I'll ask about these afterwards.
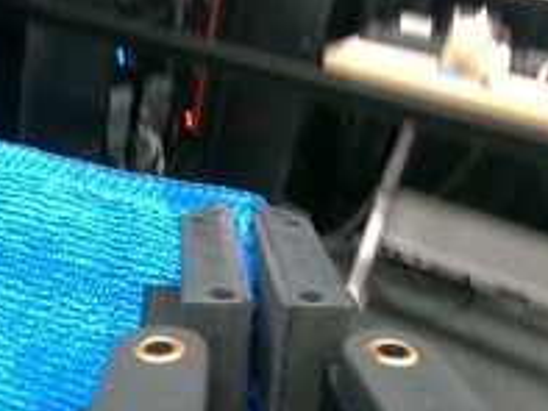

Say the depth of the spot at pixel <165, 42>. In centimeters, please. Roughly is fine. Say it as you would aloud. Ninety-six centimetres
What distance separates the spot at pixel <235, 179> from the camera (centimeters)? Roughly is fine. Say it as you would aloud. One hundred eighty centimetres
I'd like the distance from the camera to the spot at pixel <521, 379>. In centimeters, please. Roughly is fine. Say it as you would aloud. One hundred sixty-three centimetres
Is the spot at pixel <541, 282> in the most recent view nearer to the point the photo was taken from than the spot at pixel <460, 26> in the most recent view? No
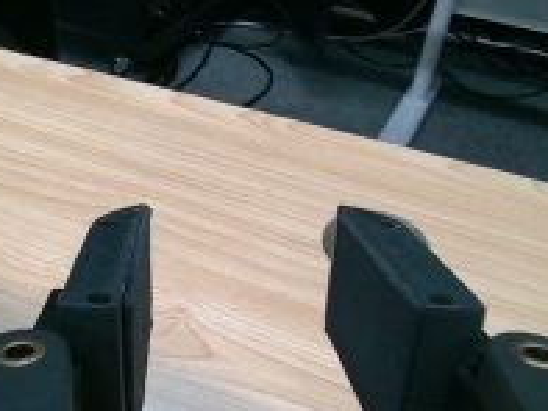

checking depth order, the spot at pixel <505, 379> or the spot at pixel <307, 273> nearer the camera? The spot at pixel <505, 379>
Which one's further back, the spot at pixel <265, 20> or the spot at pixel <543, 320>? The spot at pixel <265, 20>
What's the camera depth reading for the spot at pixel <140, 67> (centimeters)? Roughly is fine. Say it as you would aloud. One hundred sixty-four centimetres
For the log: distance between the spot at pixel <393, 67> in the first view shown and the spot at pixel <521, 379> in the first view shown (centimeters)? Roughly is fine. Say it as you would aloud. Ninety-eight centimetres
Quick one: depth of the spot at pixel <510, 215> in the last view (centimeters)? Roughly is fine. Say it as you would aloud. Thirty-two centimetres
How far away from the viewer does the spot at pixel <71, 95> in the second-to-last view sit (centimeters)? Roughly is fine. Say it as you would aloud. One hundred forty-three centimetres
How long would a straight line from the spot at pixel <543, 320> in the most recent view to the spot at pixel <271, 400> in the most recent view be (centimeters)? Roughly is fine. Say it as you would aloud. Twelve centimetres
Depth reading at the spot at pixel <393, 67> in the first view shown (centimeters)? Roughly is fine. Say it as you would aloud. One hundred eight centimetres
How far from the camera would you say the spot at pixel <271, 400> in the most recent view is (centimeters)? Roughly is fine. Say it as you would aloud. Twenty-two centimetres
